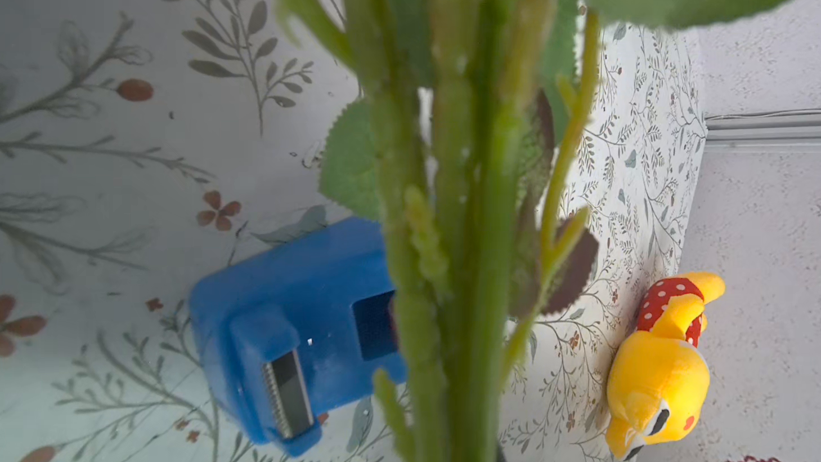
[request] Put a dot at the midpoint of the yellow plush toy and the blue tape dispenser: is the yellow plush toy to the dot's right or left?
[reply] Right
[request] Which direction word would guide someone correctly about where the blue tape dispenser is relative to the yellow plush toy, left or right?
[reply] Left
